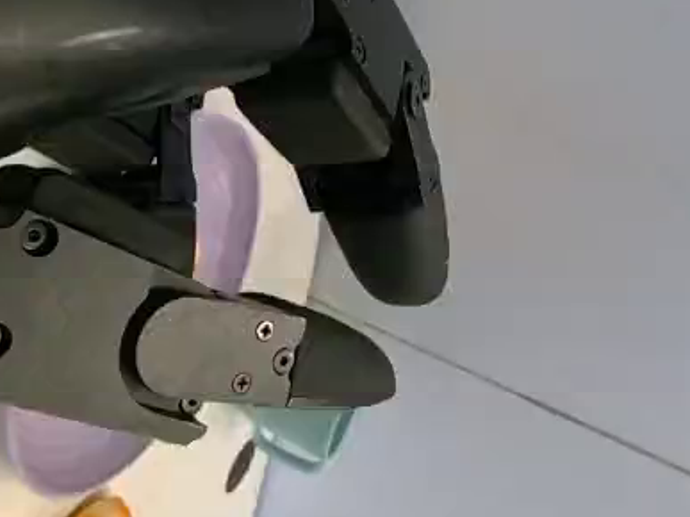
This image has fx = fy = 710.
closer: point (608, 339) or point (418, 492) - Point (608, 339).
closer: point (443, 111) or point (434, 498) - Point (443, 111).
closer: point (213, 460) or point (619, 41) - Point (619, 41).
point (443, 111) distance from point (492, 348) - 20.7 cm.
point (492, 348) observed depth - 61.1 cm.
